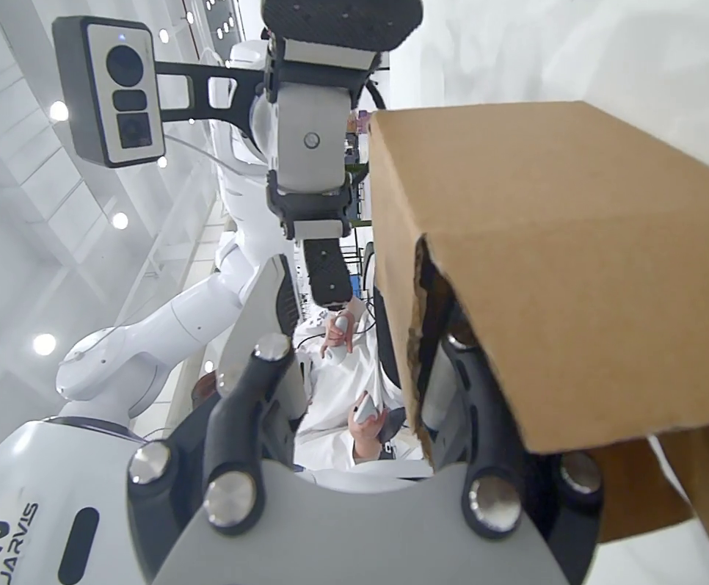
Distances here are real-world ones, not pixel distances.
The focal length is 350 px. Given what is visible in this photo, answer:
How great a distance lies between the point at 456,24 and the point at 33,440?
24.02 inches

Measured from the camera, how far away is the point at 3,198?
149.38 inches

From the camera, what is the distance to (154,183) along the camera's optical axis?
531.7cm

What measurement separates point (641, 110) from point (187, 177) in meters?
6.807

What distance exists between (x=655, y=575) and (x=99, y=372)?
608mm

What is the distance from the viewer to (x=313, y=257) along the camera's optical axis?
0.174 m

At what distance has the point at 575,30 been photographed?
0.365 ft

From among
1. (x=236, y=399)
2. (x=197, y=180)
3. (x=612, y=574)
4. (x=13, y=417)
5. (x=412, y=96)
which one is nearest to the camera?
(x=236, y=399)

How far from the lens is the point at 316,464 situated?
0.969 m

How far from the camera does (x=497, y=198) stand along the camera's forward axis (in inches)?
3.07

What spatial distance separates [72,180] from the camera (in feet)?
14.163

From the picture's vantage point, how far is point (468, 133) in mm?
103

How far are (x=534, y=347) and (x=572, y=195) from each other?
4.0 cm

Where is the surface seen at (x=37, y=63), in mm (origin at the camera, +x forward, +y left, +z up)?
(3791, 3767, 2665)

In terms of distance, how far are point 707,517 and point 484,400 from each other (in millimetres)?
84

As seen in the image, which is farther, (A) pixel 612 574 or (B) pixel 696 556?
(A) pixel 612 574

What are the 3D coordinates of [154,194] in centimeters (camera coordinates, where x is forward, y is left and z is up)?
(531.9, 305.7, 149.0)

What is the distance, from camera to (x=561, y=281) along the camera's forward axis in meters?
0.063

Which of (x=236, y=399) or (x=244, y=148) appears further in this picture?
(x=244, y=148)

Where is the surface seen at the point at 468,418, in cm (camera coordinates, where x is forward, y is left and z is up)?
(6.9, -2.2, -2.5)

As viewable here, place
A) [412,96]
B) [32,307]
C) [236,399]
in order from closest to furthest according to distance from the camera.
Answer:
[236,399]
[412,96]
[32,307]

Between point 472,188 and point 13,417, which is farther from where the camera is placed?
point 13,417

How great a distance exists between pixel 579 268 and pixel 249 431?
71 mm
